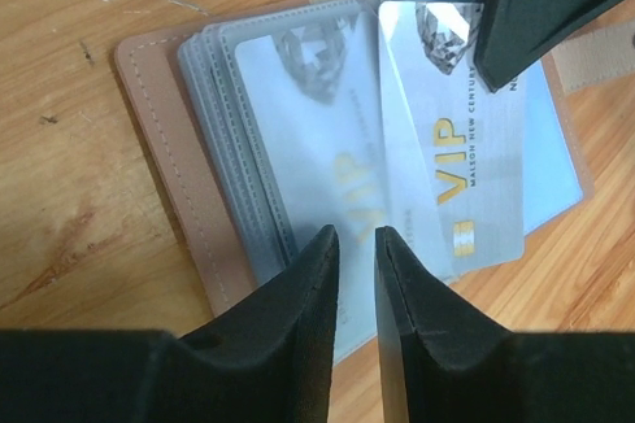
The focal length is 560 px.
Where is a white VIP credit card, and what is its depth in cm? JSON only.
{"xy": [465, 132], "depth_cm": 18.3}
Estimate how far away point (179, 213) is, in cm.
14.5
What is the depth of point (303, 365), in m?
0.081
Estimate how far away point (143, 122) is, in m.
0.142
